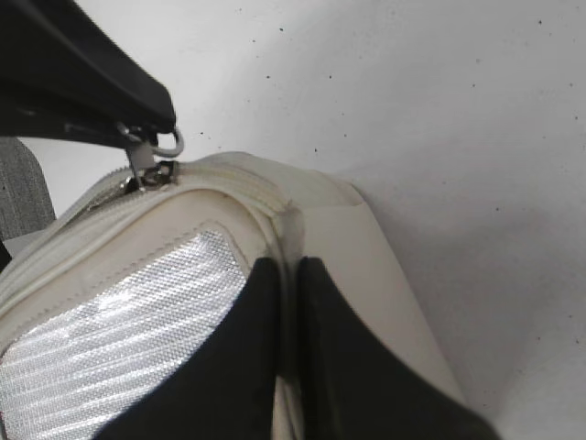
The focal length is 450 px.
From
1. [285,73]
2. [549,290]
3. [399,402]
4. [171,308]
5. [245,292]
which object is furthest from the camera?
[285,73]

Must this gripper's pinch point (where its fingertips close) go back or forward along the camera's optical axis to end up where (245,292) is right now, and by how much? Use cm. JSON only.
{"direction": "back", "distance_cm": 2.3}

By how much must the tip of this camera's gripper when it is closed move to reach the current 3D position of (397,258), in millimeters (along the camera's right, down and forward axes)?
(54, 3, 110)

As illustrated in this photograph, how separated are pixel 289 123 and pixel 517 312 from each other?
149mm

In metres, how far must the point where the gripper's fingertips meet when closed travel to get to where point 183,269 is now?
0.032

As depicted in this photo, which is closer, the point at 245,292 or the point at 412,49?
the point at 245,292

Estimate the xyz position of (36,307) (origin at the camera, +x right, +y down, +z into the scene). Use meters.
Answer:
(-0.083, 0.033, 0.145)

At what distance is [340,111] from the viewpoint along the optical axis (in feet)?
0.788

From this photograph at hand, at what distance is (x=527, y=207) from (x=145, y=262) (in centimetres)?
17.0

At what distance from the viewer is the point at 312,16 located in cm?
24.5

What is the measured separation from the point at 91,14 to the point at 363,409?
32.4cm

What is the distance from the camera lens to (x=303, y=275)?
10.7cm

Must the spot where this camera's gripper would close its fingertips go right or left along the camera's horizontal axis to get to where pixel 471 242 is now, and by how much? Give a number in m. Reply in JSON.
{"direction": "right", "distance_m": 0.086}

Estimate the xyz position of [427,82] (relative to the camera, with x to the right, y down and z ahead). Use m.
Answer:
(0.065, -0.060, 0.223)

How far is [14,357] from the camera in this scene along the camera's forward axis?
154 mm

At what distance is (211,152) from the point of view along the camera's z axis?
27.1 cm

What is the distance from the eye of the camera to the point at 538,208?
20.6 centimetres

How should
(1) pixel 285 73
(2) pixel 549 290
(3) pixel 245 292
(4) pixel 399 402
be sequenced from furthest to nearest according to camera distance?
(1) pixel 285 73 > (2) pixel 549 290 > (3) pixel 245 292 > (4) pixel 399 402

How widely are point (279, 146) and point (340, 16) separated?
75 mm

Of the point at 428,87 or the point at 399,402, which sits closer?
the point at 399,402

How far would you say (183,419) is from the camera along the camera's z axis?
0.058 meters

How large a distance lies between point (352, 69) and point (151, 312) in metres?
0.163

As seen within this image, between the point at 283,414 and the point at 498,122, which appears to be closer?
the point at 283,414

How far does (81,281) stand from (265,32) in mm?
175

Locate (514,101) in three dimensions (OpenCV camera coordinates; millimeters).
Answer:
(101, -47, 209)

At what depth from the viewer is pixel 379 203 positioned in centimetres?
23.4

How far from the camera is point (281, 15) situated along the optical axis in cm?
25.1
